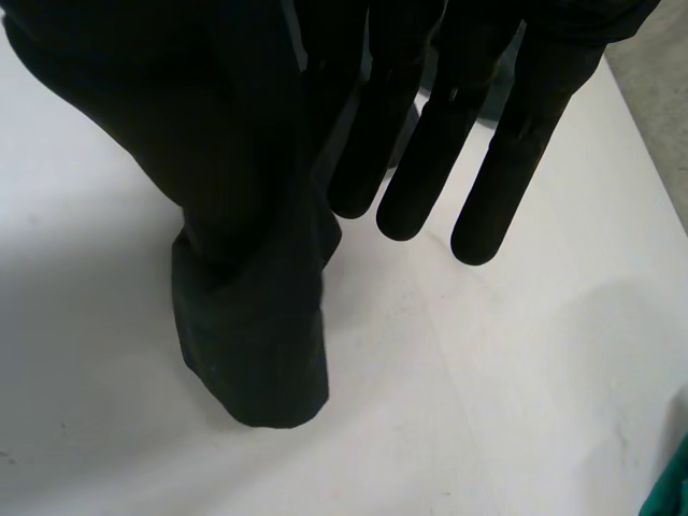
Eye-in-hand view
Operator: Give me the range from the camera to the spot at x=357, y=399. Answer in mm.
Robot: Approx. 203 mm.
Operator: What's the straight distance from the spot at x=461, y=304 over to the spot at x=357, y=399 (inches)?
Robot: Approx. 3.8 in.
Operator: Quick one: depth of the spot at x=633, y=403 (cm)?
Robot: Approx. 35.2 cm.
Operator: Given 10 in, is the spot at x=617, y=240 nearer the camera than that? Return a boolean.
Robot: False
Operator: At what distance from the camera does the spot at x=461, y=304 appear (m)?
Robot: Approx. 0.262 m.
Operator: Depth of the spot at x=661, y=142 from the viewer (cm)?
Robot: Approx. 58.2 cm.
